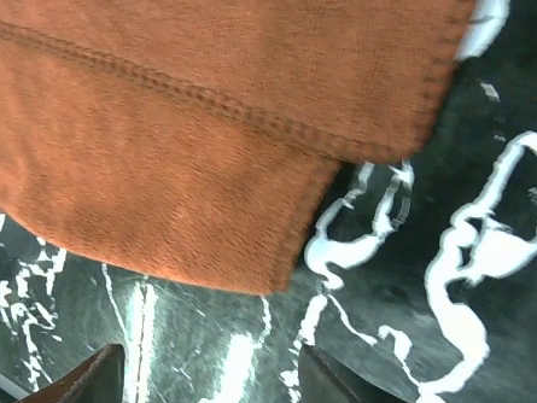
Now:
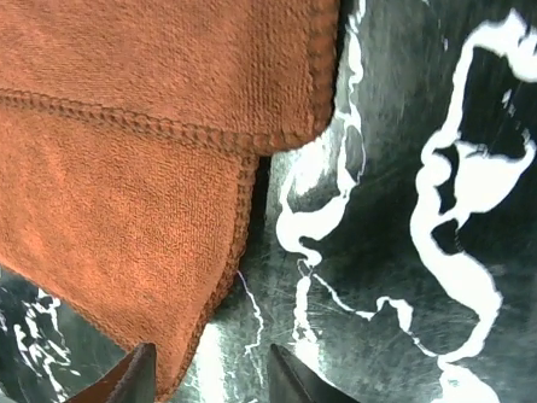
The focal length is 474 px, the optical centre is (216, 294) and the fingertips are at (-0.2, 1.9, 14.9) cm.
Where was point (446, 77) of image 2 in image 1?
[493, 163]
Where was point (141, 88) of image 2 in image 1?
[241, 75]
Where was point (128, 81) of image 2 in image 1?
[229, 65]
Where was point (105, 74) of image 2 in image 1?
[205, 54]
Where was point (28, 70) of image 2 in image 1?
[117, 34]
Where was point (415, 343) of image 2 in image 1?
[404, 370]
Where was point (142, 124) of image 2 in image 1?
[232, 109]
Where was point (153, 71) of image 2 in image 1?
[259, 61]
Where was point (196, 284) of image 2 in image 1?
[220, 278]
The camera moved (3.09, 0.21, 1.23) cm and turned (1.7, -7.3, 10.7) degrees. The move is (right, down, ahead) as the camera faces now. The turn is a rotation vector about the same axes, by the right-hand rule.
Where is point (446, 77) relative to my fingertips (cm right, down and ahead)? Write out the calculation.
Same point in image 1: (493, 163)
Lens distortion: small
With the camera's turn undone = (493, 163) rotated by (-1.7, 7.3, -10.7) degrees = (546, 109)
Disparity in x = 546 - 446 = 100 px
Pixels from centre = 546 - 216 = 330 px
Depth = (focal length * move right - pixels from centre * move ahead) / disparity = (474 * 3.09 - 330 * 1.23) / 100 = (1464.66 - 405.9) / 100 = 1058.76 / 100 = 10.6 cm
Right of the camera = (x - centre x) * depth / focal length = (446 - 216) * 10.6 / 474 = 5.1 cm
Down from the camera = (y - centre y) * depth / focal length = (77 - 294) * 10.6 / 474 = -4.9 cm
From the fingertips = (right, down, depth) - fingertips = (5.1, -4.9, 10.6) - (-0.2, 1.9, 14.9) = (5.3, -6.8, -4.3) cm
Would the fingertips close on that exact spot? no
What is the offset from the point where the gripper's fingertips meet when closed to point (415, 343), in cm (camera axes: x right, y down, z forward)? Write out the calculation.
Same point in image 1: (404, 370)
Lens distortion: small
With the camera's turn undone = (404, 370) rotated by (-1.7, 7.3, -10.7) degrees = (492, 345)
Disparity in x = 492 - 415 = 77 px
Pixels from centre = 492 - 216 = 276 px
Depth = (focal length * move right - pixels from centre * move ahead) / disparity = (474 * 3.09 - 276 * 1.23) / 77 = (1464.66 - 339.48) / 77 = 1125.18 / 77 = 14.6 cm
Right of the camera = (x - centre x) * depth / focal length = (415 - 216) * 14.6 / 474 = 6.1 cm
Down from the camera = (y - centre y) * depth / focal length = (343 - 294) * 14.6 / 474 = 1.5 cm
From the fingertips = (right, down, depth) - fingertips = (6.1, 1.5, 14.6) - (-0.2, 1.9, 14.9) = (6.3, -0.4, -0.3) cm
Would the fingertips close on that exact spot? no
